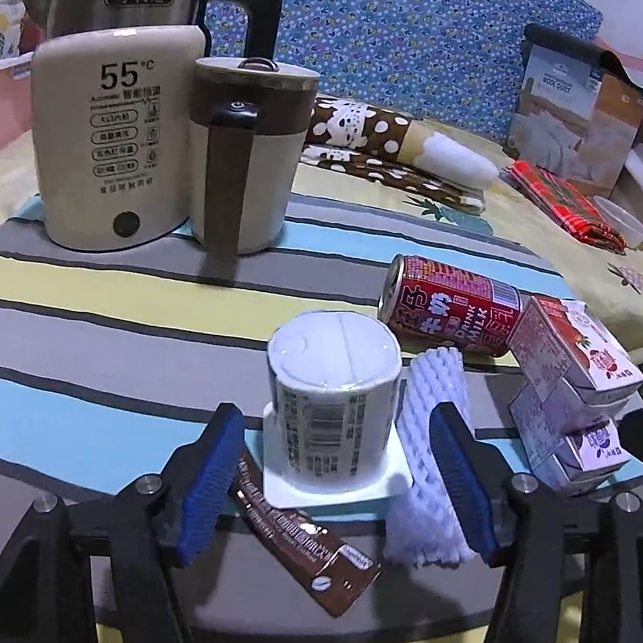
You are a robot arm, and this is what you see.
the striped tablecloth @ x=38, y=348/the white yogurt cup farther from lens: The striped tablecloth
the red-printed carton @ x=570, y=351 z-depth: 16.2 cm
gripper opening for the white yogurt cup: 4.1 cm
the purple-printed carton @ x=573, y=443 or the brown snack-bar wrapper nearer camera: The brown snack-bar wrapper
